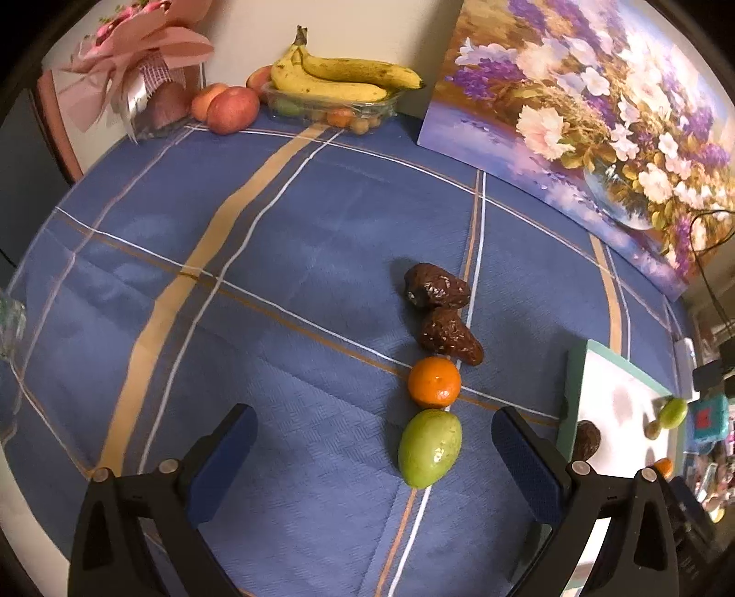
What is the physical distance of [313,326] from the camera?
7.90 inches

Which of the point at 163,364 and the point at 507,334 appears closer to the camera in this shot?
the point at 163,364

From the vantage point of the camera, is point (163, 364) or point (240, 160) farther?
point (240, 160)

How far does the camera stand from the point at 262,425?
0.17 metres

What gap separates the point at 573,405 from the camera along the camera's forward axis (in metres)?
0.18

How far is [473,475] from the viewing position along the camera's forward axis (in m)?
0.17

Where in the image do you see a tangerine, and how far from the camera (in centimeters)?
(434, 382), 17.1 centimeters

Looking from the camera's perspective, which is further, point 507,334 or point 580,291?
point 580,291

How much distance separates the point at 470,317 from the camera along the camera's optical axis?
0.733 feet

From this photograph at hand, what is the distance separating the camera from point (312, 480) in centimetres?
15.9

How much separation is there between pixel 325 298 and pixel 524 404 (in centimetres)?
18.2

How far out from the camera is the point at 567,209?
31.2cm

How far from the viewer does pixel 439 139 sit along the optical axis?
0.31 m

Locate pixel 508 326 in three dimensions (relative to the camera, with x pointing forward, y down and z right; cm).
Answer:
(22.5, 0.4, 12.0)

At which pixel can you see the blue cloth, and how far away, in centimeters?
(276, 276), 21.2 centimeters

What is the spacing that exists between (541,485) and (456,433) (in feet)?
0.30

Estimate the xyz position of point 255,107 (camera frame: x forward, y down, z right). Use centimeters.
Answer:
(27.8, -29.3, -15.8)

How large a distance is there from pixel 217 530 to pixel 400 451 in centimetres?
14.0

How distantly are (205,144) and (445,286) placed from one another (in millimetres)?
358

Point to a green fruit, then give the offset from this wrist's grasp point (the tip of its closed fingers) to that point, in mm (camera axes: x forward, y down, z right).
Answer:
(430, 448), offset (18, 38, 34)
